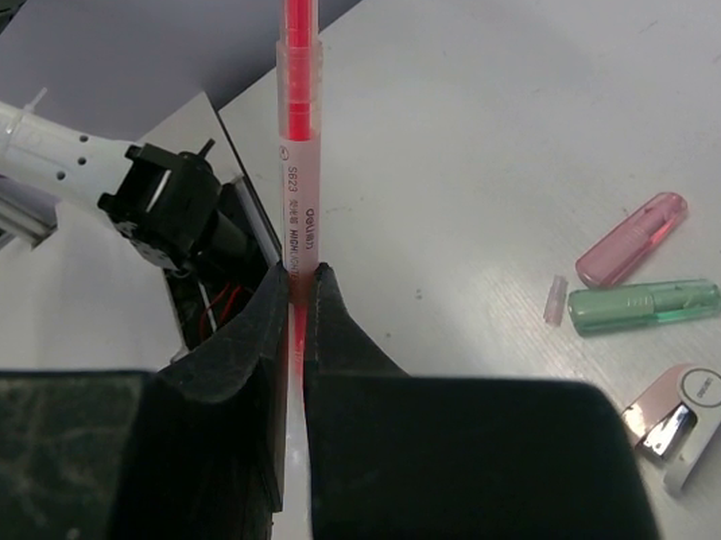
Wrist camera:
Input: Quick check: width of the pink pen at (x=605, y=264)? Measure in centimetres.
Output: about 2.6 cm
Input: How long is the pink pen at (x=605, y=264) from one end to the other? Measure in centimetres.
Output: about 8.8 cm
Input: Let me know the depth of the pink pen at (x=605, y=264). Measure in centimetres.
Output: about 35.0 cm
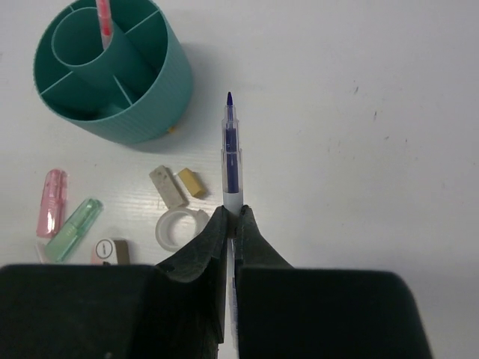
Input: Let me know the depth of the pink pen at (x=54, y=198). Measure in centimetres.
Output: about 35.8 cm
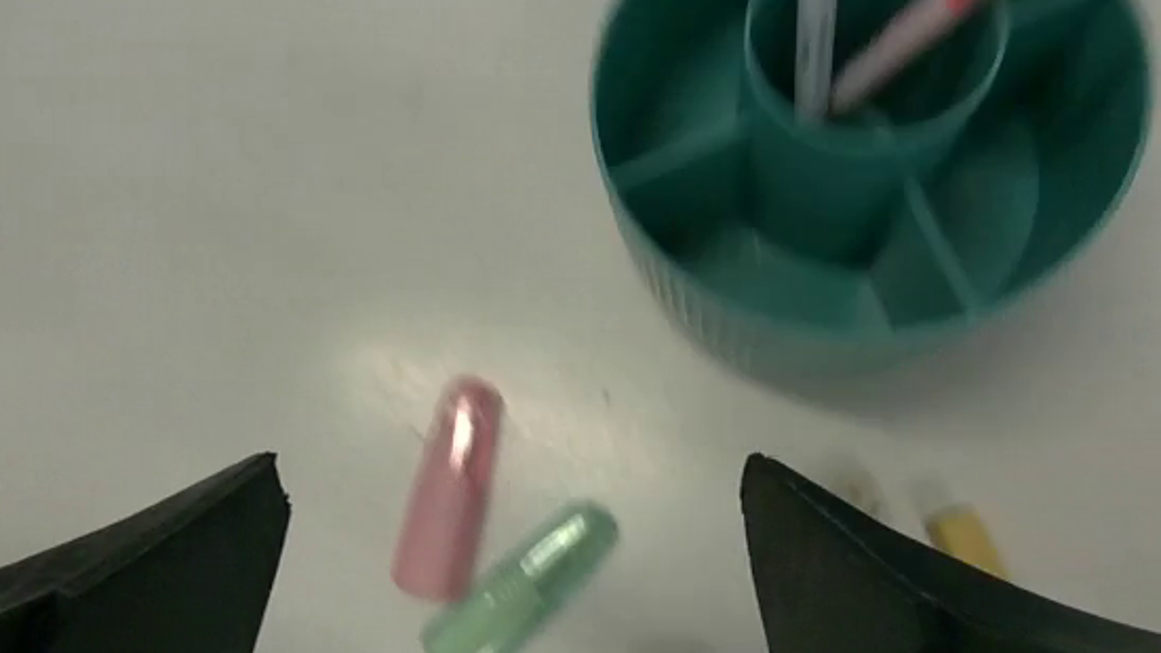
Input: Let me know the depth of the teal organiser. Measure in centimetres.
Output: about 27.4 cm
